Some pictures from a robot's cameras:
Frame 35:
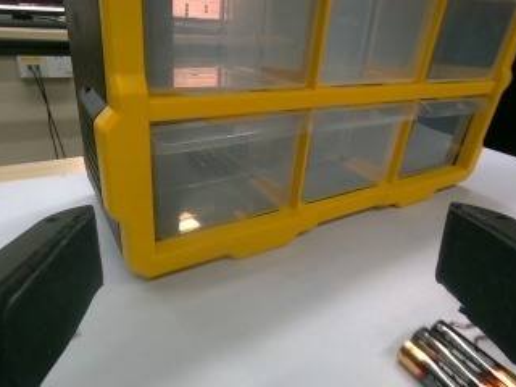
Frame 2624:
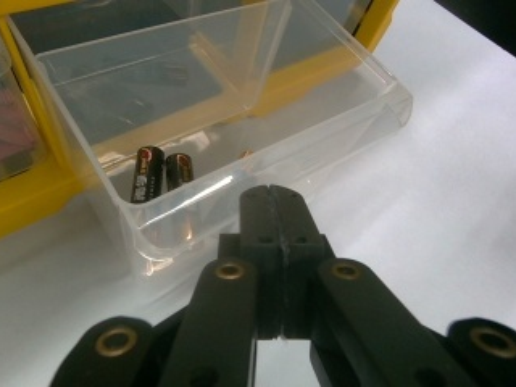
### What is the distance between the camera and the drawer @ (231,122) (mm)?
Around 243 mm

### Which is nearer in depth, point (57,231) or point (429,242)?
Point (57,231)

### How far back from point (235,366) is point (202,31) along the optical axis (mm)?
Around 108 mm

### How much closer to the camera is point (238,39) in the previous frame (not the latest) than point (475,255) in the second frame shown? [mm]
34 mm

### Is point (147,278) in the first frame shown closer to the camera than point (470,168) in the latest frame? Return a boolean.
True

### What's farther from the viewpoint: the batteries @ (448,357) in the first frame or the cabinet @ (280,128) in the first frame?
The cabinet

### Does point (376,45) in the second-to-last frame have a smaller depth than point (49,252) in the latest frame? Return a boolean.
False

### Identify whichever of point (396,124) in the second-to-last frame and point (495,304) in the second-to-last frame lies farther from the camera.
Point (396,124) in the second-to-last frame

